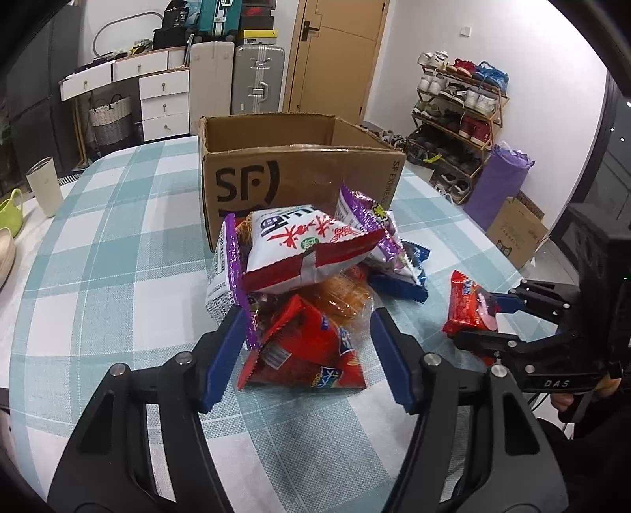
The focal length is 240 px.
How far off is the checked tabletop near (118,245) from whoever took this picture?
272 millimetres.
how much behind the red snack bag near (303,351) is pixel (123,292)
61 millimetres.
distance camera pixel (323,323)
163 millimetres.
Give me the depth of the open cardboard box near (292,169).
241 millimetres.
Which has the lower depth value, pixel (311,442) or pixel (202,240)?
Pixel (311,442).
